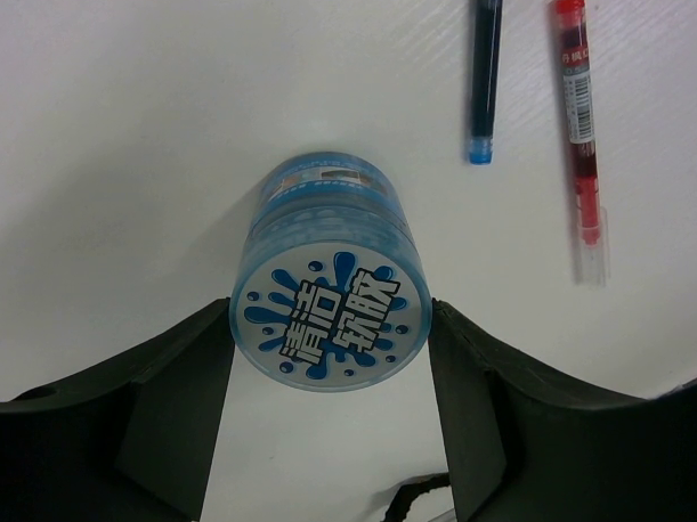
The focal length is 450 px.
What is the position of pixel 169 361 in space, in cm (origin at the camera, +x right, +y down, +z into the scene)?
(-3.8, 2.1, 9.4)

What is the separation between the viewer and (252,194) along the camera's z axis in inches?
7.61

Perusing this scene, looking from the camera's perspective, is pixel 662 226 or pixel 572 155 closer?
pixel 572 155

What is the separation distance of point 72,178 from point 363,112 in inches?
4.81

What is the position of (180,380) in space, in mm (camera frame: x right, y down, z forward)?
(-38, 27, 101)

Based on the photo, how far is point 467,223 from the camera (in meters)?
0.213

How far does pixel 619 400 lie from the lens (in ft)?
0.219

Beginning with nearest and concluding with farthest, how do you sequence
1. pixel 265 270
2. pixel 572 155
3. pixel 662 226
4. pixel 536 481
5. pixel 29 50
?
pixel 536 481 < pixel 265 270 < pixel 29 50 < pixel 572 155 < pixel 662 226

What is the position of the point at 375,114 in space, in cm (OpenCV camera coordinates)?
(1.1, -6.0, 18.2)

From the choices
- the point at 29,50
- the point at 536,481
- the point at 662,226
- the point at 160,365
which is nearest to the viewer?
the point at 536,481

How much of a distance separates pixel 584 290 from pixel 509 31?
143mm

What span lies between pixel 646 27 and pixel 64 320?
0.944ft

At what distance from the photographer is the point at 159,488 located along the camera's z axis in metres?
0.090

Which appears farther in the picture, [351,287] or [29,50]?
[29,50]

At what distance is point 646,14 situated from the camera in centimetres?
17.4

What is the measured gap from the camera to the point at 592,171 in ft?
0.653

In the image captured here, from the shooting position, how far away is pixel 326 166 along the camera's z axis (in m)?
0.170

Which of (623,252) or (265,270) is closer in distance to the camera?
(265,270)

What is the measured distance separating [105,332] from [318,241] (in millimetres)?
154

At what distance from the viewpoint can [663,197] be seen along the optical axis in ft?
0.716

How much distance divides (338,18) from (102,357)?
7.76 inches

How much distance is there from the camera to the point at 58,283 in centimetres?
20.4

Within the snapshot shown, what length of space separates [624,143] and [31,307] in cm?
28.6
